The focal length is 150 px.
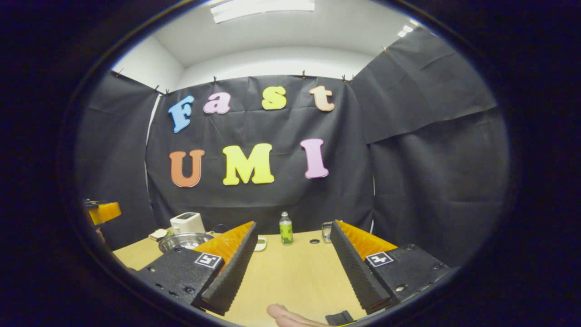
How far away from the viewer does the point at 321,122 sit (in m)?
1.080

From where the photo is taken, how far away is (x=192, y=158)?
2.886ft

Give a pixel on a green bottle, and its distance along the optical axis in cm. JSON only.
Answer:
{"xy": [285, 228], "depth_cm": 64.3}

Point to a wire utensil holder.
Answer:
[327, 230]

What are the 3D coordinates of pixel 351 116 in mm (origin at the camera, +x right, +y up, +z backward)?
(509, 492, -1089)

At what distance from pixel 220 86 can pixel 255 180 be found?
0.996 metres

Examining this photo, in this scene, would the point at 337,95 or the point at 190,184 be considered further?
the point at 337,95

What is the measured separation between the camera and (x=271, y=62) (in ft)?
4.178

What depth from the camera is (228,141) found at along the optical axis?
38.62 inches

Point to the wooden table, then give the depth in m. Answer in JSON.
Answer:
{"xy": [290, 276], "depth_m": 0.377}

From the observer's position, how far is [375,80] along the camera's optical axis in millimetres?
820

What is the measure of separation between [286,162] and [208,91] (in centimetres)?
99.1

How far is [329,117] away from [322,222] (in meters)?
0.915

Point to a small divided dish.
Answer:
[261,244]

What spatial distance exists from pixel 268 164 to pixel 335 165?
0.478 m

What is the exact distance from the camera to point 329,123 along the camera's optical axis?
3.471 ft

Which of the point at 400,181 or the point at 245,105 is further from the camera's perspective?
the point at 245,105

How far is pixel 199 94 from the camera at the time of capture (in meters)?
0.918

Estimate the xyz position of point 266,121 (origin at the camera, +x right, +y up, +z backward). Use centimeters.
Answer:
(-19.1, 40.2, -105.4)

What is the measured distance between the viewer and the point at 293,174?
3.245 feet

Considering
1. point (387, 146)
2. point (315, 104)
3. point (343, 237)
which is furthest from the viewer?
point (315, 104)

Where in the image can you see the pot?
[184,241]
